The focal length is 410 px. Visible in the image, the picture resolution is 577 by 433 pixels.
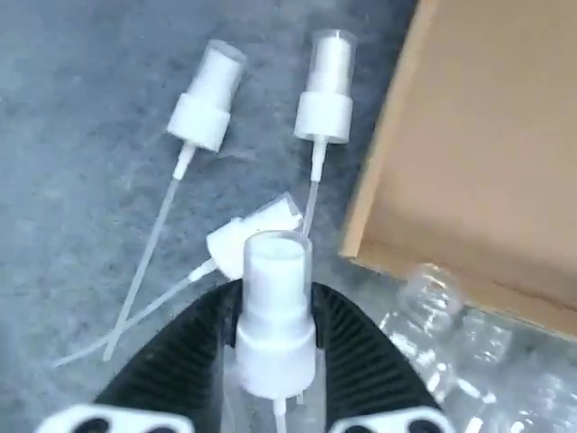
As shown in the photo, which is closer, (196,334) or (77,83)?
(196,334)

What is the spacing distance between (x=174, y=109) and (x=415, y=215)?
0.378 ft

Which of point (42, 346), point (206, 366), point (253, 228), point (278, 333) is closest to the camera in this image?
point (206, 366)

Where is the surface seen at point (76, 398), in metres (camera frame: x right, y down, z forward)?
(-0.112, 0.091, 0.205)

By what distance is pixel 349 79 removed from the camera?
0.17 metres

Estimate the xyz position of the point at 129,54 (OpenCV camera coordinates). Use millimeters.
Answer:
(-74, -71, 179)

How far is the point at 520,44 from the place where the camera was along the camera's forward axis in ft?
0.54

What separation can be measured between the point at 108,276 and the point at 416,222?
145 mm

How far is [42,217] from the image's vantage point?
7.61 inches

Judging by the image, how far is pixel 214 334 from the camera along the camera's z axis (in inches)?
3.97

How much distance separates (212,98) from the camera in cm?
16.8

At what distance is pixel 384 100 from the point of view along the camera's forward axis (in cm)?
17.2

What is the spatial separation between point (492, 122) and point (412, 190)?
4.2 cm

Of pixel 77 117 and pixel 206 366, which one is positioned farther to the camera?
pixel 77 117

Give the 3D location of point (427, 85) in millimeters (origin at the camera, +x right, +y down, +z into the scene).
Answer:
(53, -54, 169)

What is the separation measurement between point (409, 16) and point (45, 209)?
18.5cm

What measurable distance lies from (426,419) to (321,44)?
0.13 m

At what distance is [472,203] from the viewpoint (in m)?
0.17

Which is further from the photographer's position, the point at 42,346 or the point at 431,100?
the point at 42,346

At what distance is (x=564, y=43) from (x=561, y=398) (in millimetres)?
153

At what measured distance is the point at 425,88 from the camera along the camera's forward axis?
0.554 feet

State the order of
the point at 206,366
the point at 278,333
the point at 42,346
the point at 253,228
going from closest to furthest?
the point at 206,366 < the point at 278,333 < the point at 253,228 < the point at 42,346

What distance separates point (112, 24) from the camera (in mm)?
178
